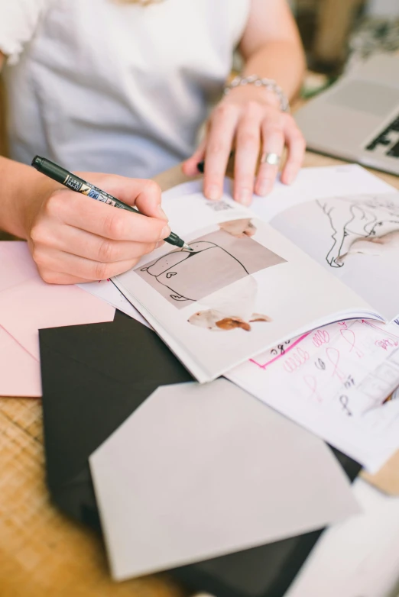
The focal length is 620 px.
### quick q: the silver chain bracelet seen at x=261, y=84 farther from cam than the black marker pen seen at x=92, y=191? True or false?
True

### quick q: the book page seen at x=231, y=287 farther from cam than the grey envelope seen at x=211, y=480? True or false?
True

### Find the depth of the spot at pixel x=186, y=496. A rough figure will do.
About 35cm

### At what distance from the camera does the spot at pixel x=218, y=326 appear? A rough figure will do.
About 43cm

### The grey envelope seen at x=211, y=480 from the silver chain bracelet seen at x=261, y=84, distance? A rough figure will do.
About 47cm

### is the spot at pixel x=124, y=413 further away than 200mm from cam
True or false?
True

